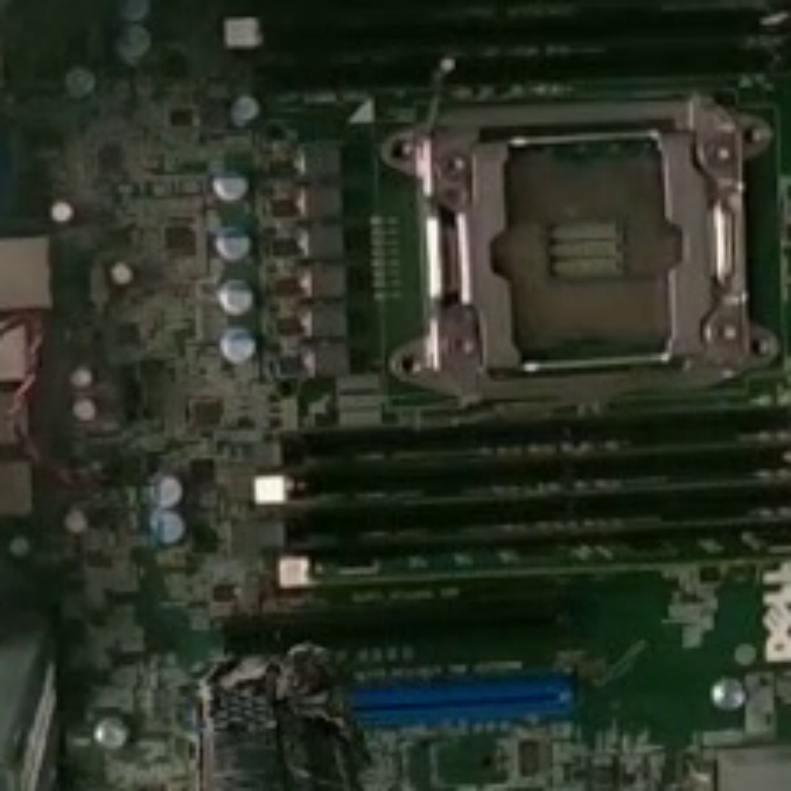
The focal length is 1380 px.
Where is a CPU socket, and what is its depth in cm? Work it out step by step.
Location: (582, 225)
Edges: (425, 255), (743, 245)
Apparent size = √((743 - 425)² + (255 - 245)²) = 318 px
Actual size ≈ 8.4 cm
Depth = focal length × actual size / apparent size = 1380 × 8.4 / 318 = 36.5 cm
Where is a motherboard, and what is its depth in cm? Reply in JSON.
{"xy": [519, 341], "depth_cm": 35.9}
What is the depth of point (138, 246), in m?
0.358
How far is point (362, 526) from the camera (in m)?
0.358
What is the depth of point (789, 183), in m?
0.364
